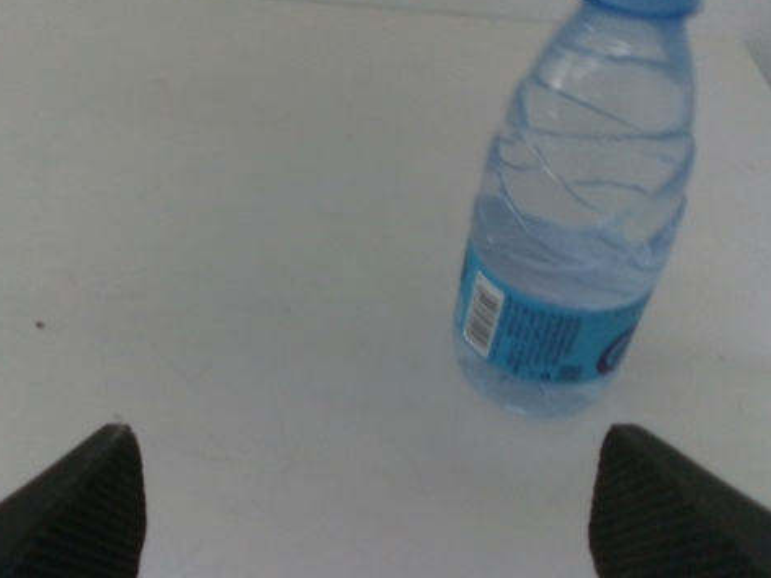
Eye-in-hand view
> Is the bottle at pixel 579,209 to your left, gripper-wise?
no
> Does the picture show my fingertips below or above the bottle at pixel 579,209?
below
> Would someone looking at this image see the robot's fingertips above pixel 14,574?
yes
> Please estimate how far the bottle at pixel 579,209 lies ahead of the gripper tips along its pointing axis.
around 10.7 centimeters
